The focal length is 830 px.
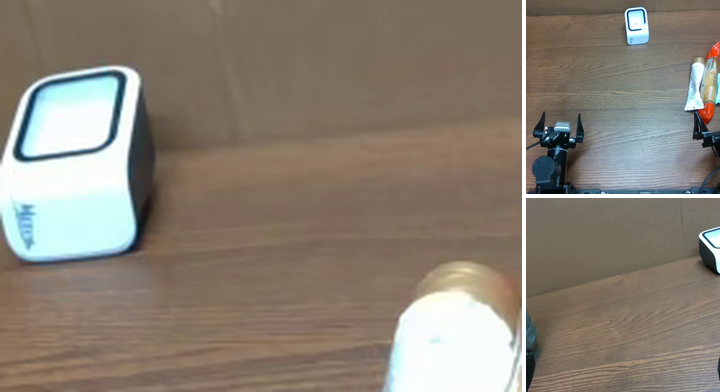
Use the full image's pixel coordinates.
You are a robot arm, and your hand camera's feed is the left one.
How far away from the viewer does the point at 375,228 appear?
510 mm

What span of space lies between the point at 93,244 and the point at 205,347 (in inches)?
5.40

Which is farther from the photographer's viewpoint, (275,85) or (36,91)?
(275,85)

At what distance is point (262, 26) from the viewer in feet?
2.03

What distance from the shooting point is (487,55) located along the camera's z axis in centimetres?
60.1

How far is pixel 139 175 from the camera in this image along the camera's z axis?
54.9cm

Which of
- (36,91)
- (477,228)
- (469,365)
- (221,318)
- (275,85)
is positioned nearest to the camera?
(469,365)

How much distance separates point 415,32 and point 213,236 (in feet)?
0.69

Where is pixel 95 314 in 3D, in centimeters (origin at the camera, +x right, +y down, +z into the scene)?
(-9.7, 6.8, 47.7)

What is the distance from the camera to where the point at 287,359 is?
0.41 metres

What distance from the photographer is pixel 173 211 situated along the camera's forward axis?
1.891 ft

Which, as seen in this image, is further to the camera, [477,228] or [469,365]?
[477,228]

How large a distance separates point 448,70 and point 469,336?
32.5cm

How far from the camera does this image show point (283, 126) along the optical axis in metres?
0.66

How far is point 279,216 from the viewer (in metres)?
0.54

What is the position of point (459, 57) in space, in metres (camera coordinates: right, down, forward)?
(0.139, -0.099, 0.606)

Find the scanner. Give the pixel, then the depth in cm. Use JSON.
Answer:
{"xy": [70, 167], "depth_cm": 51.8}

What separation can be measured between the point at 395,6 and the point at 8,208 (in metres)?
0.30
